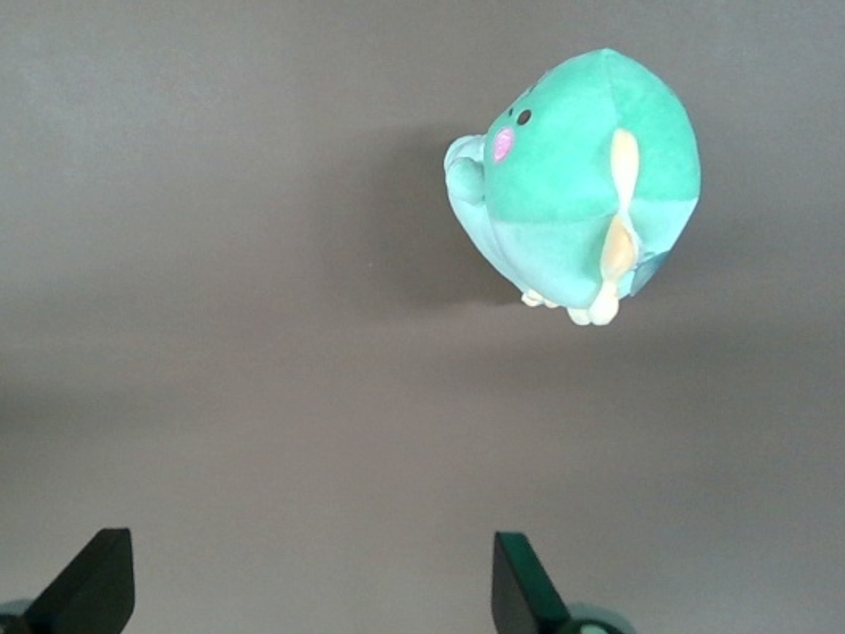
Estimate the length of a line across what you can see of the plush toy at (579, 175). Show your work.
Actual size ~ 10.9 cm
Edges: (520, 95), (652, 273)
Apparent size = sqrt((652 - 520)**2 + (273 - 95)**2) = 222 px
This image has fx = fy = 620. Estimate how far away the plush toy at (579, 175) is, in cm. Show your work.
Distance = focal length * actual size / apparent size = 620 * 10.9 / 222 = 30.4 cm
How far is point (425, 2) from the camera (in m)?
0.42
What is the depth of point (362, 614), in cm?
56.3
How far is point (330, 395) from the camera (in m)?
0.50
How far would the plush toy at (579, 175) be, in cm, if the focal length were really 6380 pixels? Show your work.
Distance = focal length * actual size / apparent size = 6380 * 10.9 / 222 = 313.3 cm
